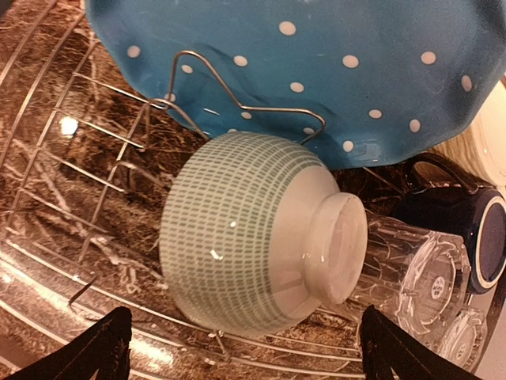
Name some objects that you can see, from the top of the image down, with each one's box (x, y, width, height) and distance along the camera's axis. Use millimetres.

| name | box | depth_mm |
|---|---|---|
| blue polka dot bowl | [86, 0, 420, 169] | 110 |
| metal dish rack | [0, 0, 364, 379] | 166 |
| cream ceramic cup | [160, 132, 208, 204] | 97 |
| clear drinking glass | [332, 213, 138, 128] | 113 |

